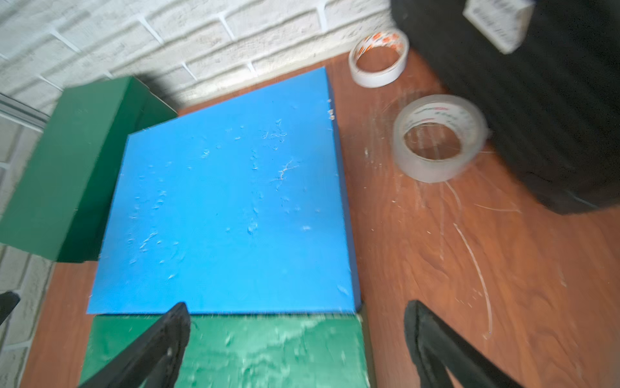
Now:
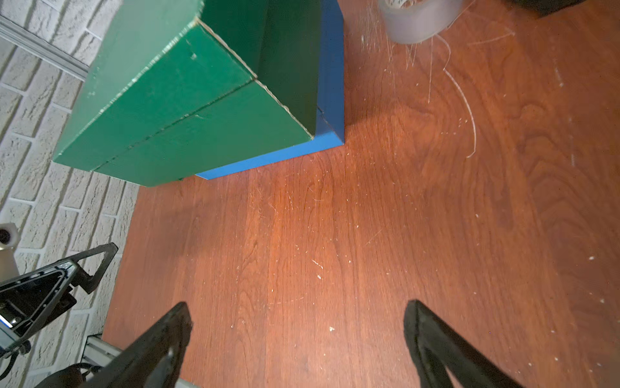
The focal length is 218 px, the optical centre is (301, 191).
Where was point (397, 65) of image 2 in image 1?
[407, 201]
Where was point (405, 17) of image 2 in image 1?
[421, 165]
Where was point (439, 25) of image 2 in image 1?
[450, 176]
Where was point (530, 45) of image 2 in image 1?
[534, 230]
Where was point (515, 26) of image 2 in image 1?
[520, 204]
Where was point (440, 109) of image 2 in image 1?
[454, 271]
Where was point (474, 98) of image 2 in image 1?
[486, 269]
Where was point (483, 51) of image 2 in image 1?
[492, 220]
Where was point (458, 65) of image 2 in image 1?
[469, 225]
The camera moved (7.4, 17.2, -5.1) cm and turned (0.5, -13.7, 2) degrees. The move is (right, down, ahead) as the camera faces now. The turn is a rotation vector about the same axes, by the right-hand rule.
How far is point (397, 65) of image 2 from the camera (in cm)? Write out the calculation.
In image 1: (407, 201)
Lens distortion: small, but non-square pixels can throw off triangulation
Depth by eye ≈ 30.3 cm
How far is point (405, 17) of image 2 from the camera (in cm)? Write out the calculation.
In image 1: (421, 165)
Lens distortion: small, but non-square pixels can throw off triangulation
Depth by eye ≈ 27.8 cm
